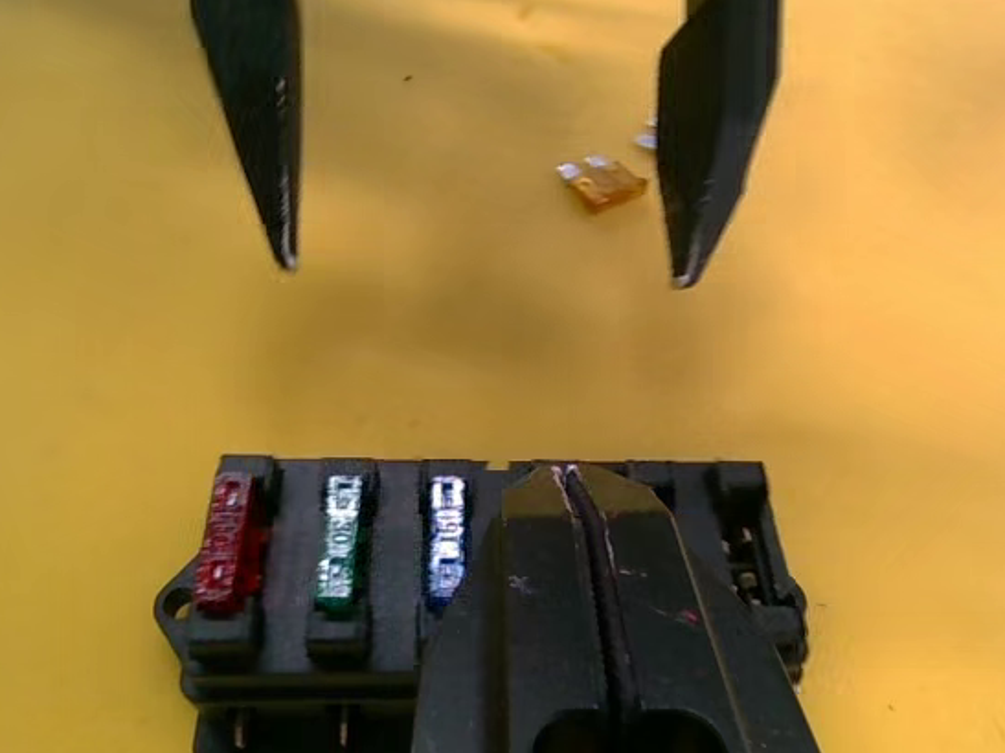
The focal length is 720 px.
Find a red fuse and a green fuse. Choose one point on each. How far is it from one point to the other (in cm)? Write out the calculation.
Red fuse: at (230, 550), depth: about 10.0 cm
Green fuse: at (340, 577), depth: about 9.9 cm
Difference across the image: about 1.6 cm
Depth difference = 10.0 - 9.9 = 0.1 cm
Total distance = sqrt(difference across the image^2 + depth difference^2) = sqrt(1.6^2 + 0.1^2) = 1.6 cm
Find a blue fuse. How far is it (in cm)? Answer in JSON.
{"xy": [447, 489], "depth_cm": 10.5}
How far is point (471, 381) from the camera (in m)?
0.14
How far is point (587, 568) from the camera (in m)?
0.07
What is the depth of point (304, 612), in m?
0.10
